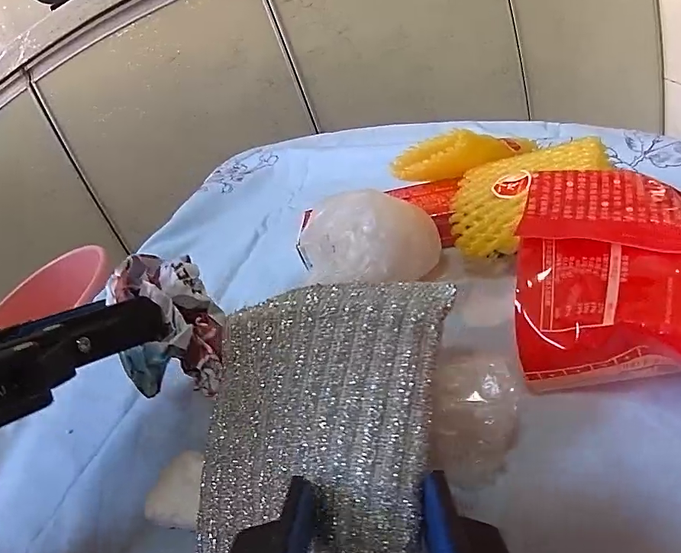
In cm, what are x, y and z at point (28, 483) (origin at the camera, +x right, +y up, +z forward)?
(-18.5, -10.9, 21.0)

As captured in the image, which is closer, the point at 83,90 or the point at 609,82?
the point at 83,90

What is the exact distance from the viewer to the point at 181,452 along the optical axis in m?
0.20

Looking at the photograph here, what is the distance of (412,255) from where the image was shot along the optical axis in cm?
20.7

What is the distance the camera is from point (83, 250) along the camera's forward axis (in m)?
0.43

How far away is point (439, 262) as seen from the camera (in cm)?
24.8

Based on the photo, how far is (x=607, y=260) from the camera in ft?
0.46

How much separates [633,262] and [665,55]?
100.1cm

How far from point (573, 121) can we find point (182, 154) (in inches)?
28.96

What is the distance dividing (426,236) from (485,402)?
0.10 metres

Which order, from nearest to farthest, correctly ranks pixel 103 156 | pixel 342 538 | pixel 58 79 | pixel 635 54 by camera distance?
pixel 342 538 → pixel 58 79 → pixel 103 156 → pixel 635 54

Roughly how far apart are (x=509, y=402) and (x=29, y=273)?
2.975 feet

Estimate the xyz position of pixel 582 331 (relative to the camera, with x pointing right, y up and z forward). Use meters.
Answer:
(0.078, -0.015, 0.137)

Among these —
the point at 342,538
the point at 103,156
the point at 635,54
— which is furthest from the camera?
the point at 635,54

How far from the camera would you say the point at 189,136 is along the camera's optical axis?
727mm

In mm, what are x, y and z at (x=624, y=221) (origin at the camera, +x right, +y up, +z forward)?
(98, 24, 143)

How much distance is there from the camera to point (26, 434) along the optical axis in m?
0.24

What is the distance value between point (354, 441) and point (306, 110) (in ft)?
2.32

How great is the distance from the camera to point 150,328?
0.572ft

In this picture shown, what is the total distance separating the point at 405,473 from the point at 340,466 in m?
0.02

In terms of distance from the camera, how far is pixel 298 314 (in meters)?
0.15

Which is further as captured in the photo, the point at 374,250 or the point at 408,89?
the point at 408,89

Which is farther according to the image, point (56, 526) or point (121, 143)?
point (121, 143)
